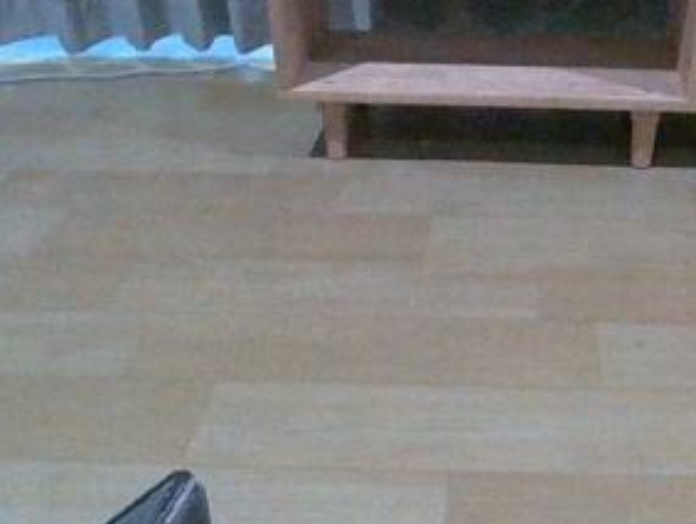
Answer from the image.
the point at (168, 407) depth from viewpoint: 97 cm
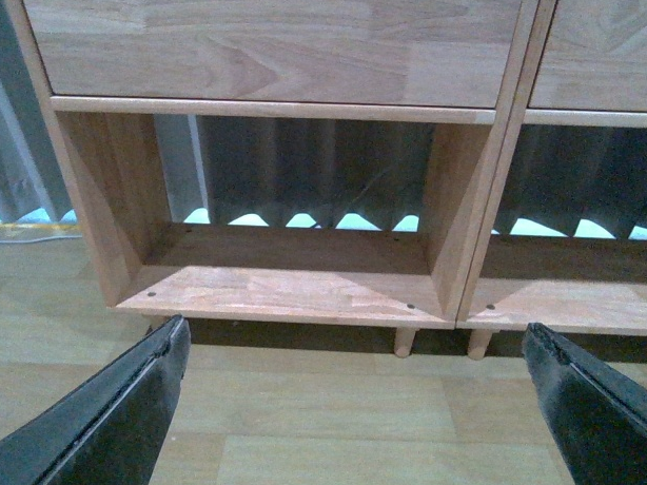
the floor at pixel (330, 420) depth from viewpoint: 67 cm
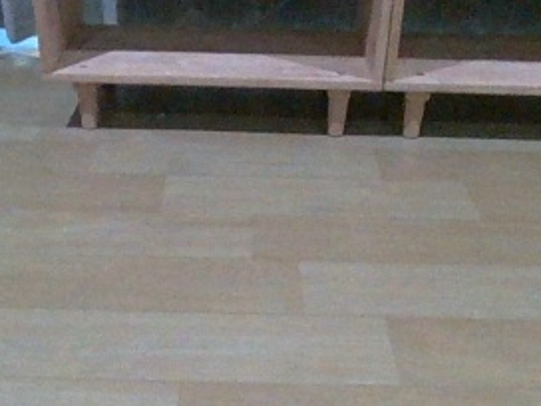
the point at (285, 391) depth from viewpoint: 84 cm
